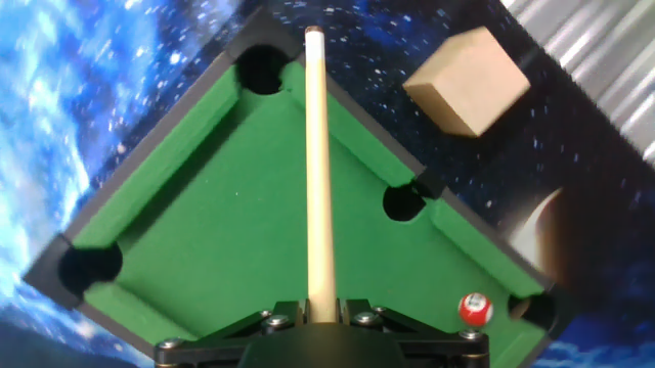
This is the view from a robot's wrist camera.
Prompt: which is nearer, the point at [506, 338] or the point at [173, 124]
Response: The point at [173, 124]

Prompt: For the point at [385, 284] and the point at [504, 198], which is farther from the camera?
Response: The point at [504, 198]

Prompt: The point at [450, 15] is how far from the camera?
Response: 40 cm

